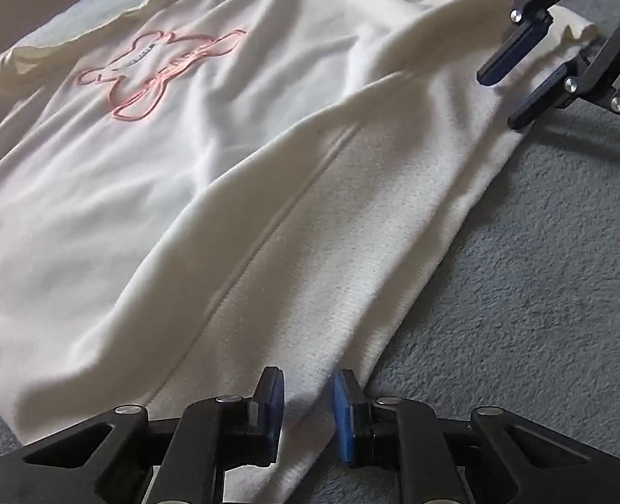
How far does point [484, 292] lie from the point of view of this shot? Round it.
The distance from the camera to point [484, 292] is 0.17 metres.
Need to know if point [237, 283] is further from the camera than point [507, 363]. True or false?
true
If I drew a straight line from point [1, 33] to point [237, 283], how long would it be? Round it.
The Euclidean distance from point [1, 33] to point [237, 283] measures 1.43 metres.
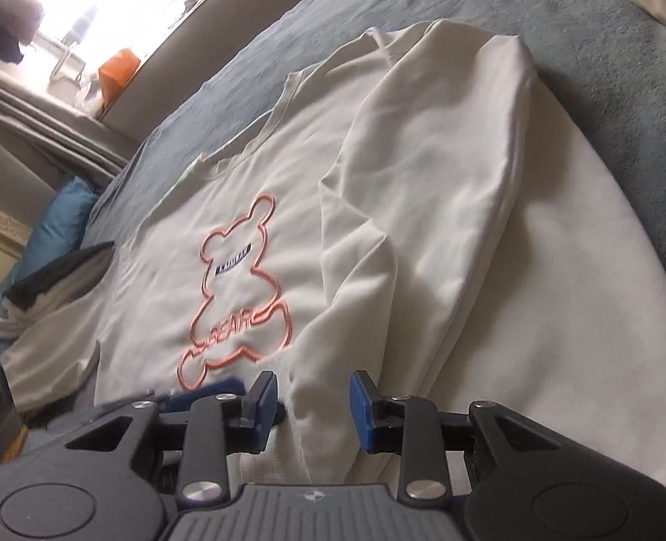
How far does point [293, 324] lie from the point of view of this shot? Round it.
The distance from the camera to point [293, 324] is 0.24 metres.
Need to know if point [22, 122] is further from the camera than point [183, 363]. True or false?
true
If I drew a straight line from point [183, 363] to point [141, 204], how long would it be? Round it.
The Euclidean distance from point [183, 363] to point [141, 204] measures 0.43 metres.
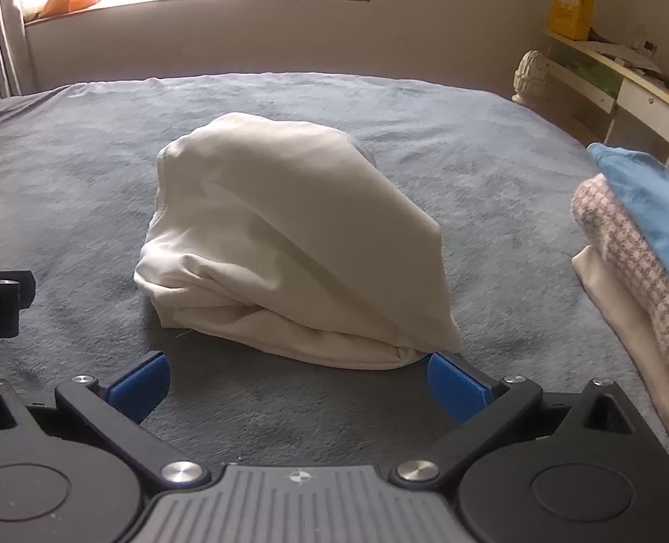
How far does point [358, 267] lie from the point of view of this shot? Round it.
The distance from the camera to point [358, 267] is 0.29 metres.
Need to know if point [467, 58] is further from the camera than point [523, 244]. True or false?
true
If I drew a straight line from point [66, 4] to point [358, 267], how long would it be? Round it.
The Euclidean distance from point [66, 4] to point [358, 267] measures 1.65 metres.
